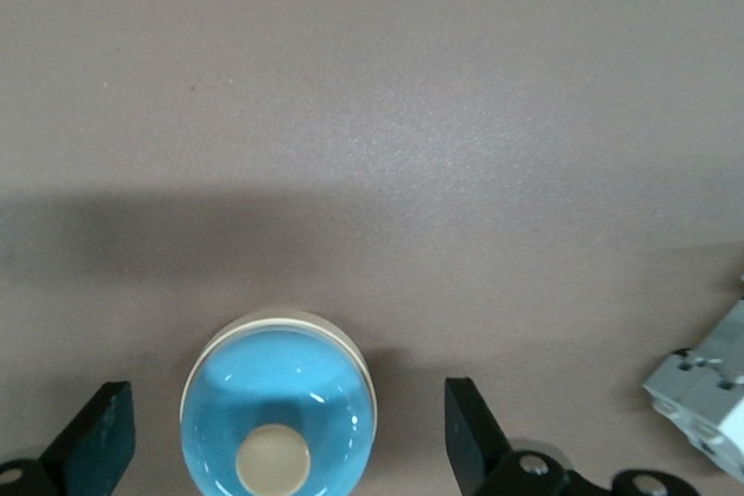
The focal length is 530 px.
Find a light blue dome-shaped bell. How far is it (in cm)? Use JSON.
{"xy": [280, 396], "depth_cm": 14.8}
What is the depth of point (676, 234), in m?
0.186
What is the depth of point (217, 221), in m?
0.180
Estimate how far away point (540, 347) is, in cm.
18.4
